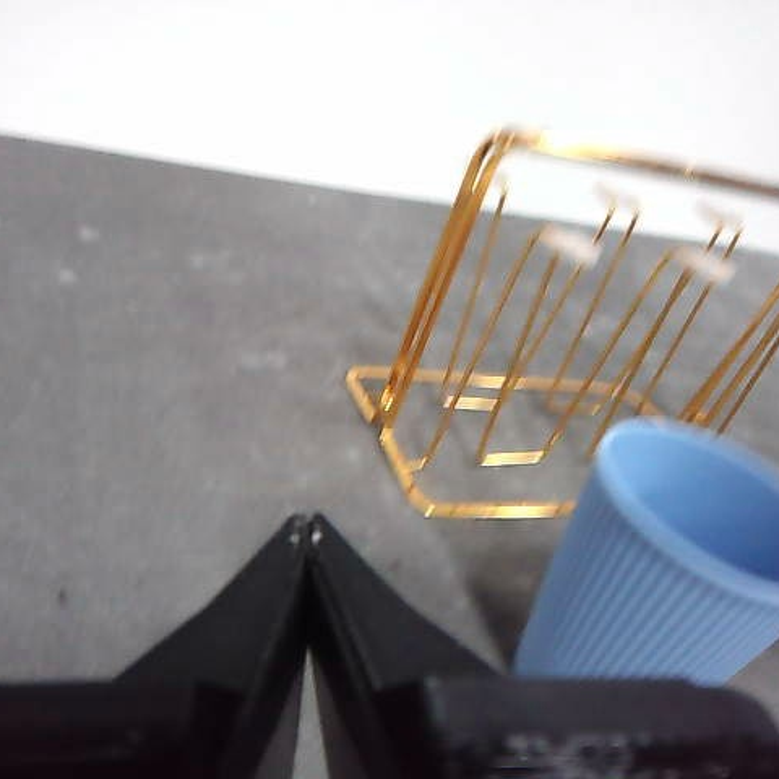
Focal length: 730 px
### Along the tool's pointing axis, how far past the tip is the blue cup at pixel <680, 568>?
2.8 in

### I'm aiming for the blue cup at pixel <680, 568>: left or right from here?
Right

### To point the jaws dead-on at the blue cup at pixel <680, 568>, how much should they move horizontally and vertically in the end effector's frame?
4.4 in to the right; 2.1 in down

